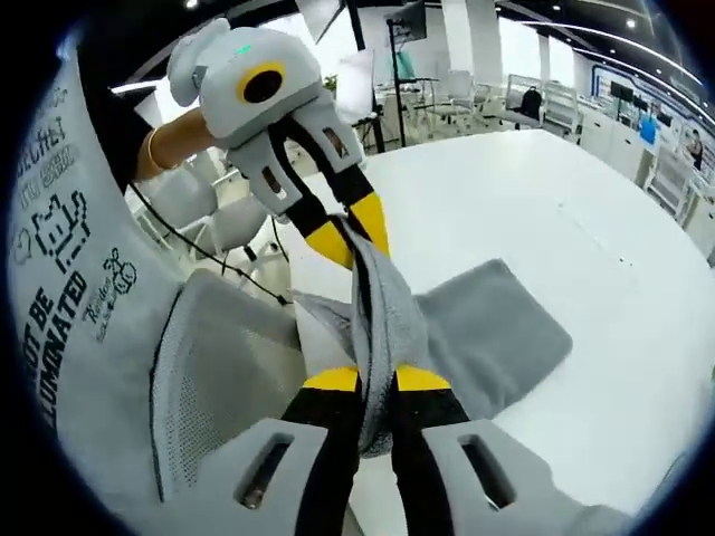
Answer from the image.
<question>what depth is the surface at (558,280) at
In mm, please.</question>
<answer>The distance between the lens and the surface at (558,280) is 290mm.</answer>
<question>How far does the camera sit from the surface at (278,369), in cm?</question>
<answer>Along the camera's viewing axis, the surface at (278,369) is 28.2cm out.</answer>
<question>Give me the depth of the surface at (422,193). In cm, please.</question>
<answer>In this image, the depth of the surface at (422,193) is roughly 51.1cm.</answer>
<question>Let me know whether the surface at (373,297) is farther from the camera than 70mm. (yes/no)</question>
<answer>yes</answer>
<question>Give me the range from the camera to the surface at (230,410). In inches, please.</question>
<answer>The depth of the surface at (230,410) is 8.0in.</answer>
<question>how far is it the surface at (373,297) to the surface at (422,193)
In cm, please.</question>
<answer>distance from the surface at (373,297) to the surface at (422,193) is roughly 43.4cm</answer>
